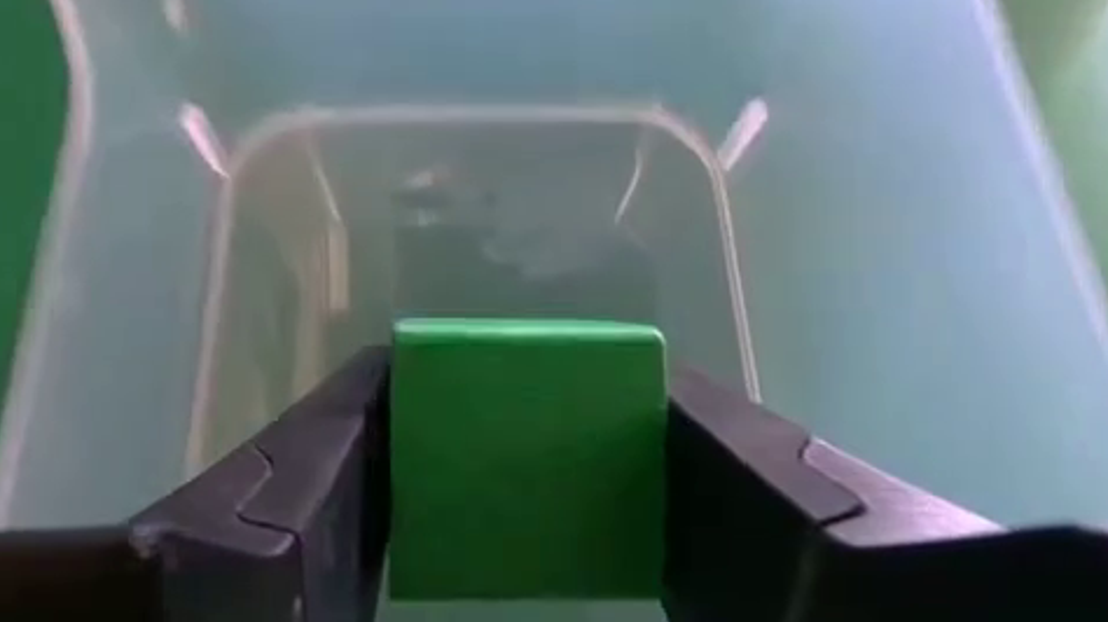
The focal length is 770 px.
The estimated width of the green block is 0.030 meters.
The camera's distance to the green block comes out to 0.084 meters.
